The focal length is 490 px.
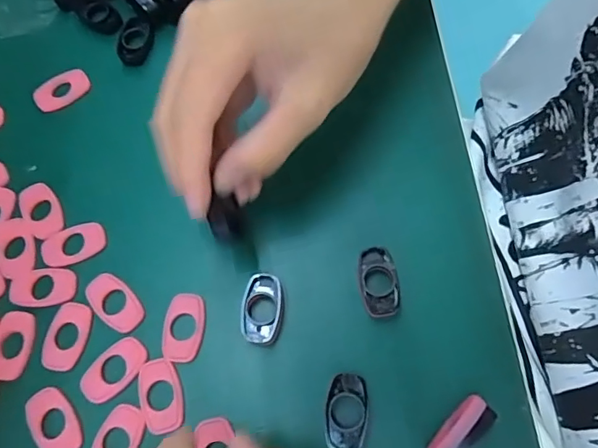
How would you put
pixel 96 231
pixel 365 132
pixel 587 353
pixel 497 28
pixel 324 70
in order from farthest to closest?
pixel 497 28, pixel 587 353, pixel 365 132, pixel 96 231, pixel 324 70

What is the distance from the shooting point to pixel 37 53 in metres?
0.30

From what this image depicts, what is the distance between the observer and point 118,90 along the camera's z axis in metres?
0.29

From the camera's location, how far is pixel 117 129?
283mm

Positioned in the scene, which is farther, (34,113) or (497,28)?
(497,28)

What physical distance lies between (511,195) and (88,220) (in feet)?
0.95

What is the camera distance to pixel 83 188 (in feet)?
0.87

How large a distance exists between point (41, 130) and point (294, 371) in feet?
0.66

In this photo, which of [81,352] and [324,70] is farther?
[81,352]

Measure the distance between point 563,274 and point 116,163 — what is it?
297mm

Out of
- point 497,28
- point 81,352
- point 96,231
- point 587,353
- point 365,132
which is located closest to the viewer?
point 81,352

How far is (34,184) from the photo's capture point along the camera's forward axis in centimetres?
26.6

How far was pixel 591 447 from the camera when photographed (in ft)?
1.00

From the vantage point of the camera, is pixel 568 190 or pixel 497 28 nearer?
pixel 568 190

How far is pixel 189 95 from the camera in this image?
0.592 ft

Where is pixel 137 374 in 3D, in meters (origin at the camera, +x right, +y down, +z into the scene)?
(-0.075, 0.070, 0.226)

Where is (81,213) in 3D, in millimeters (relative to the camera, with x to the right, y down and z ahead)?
(-116, -5, 260)

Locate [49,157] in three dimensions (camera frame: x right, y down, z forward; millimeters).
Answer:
(-142, -38, 276)

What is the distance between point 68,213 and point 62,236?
1.3cm

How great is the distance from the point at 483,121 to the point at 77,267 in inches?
12.74

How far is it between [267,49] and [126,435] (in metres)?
0.18

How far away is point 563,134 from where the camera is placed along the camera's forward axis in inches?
12.90

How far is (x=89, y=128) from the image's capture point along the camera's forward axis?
0.28m
